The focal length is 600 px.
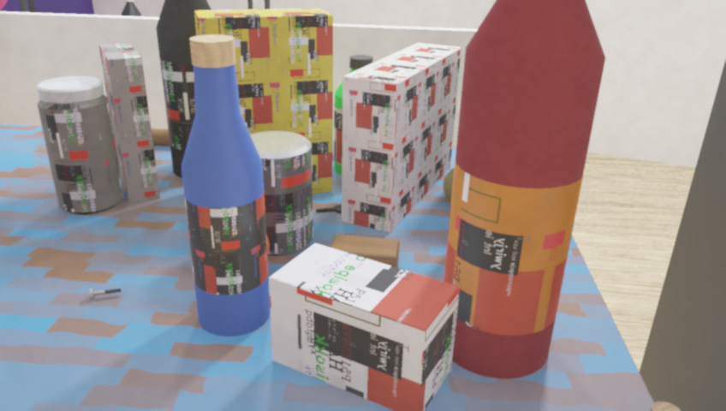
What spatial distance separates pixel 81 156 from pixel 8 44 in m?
0.59

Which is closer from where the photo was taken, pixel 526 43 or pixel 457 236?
pixel 526 43

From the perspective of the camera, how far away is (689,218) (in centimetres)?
92.2

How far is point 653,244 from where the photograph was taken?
2.32 meters

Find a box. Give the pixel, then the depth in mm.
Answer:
[130,121], 673 mm

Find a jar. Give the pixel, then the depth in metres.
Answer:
[80,144], 0.641 metres

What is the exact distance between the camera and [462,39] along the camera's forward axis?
100.6 centimetres

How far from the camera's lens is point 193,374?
0.45m

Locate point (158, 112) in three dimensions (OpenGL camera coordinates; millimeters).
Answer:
(-376, 171, -1108)

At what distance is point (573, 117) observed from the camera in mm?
367

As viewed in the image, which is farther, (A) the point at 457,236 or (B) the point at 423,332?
(A) the point at 457,236

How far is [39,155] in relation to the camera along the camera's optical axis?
0.84 meters

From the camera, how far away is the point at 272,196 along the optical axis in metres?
0.57

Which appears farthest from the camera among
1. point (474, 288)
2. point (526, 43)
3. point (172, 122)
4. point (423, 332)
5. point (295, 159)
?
point (172, 122)

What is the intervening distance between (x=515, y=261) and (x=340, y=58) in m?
0.71

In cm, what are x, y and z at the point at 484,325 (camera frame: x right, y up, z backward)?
(8.7, -8.7, -43.4)

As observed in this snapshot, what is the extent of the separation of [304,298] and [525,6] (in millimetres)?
237

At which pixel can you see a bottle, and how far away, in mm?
(224, 199), 436 mm

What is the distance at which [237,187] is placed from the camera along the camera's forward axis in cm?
43.6

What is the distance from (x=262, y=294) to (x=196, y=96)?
0.548 ft
